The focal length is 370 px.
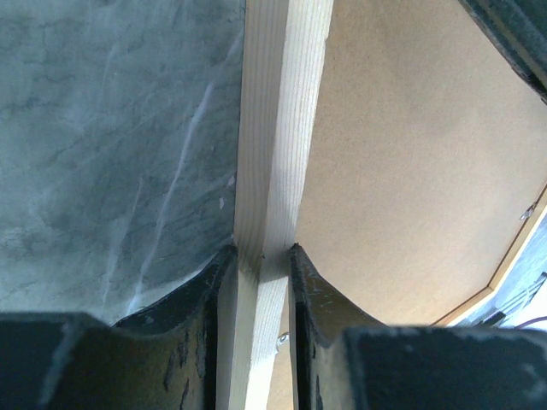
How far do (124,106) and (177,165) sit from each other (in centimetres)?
2.5

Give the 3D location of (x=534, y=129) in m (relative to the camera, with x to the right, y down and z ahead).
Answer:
(0.191, -0.055, 0.264)

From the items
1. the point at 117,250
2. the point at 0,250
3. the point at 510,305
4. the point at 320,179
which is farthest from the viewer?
the point at 510,305

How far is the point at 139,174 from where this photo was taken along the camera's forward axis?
0.366ft

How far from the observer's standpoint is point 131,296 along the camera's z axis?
0.13 meters

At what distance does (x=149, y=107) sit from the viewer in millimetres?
103

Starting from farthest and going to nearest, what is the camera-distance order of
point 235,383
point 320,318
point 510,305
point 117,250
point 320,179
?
point 510,305, point 235,383, point 320,179, point 117,250, point 320,318

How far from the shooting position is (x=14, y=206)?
96mm

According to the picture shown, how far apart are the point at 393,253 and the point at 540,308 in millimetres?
730

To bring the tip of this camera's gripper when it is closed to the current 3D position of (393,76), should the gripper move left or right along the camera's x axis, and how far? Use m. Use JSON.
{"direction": "right", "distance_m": 0.052}

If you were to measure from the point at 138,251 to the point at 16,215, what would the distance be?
0.124ft

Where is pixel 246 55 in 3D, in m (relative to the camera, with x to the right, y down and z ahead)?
(-0.008, -0.045, 0.111)

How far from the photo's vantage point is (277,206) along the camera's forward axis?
0.13 metres

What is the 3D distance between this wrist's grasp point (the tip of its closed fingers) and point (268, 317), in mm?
31

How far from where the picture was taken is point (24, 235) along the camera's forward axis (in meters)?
0.10

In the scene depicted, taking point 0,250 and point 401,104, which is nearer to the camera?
point 0,250

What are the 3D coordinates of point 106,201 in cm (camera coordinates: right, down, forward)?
(-5.0, -0.1, 11.0)

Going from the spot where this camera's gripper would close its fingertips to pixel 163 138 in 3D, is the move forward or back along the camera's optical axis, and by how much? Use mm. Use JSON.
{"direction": "back", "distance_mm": 39}

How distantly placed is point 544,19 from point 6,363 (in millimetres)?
110

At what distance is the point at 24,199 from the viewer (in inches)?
3.80

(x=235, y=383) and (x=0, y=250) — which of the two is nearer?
(x=0, y=250)

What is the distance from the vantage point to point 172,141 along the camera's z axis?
0.11 metres

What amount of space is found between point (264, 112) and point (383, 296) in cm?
18.6

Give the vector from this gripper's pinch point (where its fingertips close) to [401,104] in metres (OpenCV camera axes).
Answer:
(0.060, -0.063, 0.012)

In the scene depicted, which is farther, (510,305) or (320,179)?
(510,305)

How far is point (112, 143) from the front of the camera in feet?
0.34

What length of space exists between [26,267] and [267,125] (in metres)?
0.08
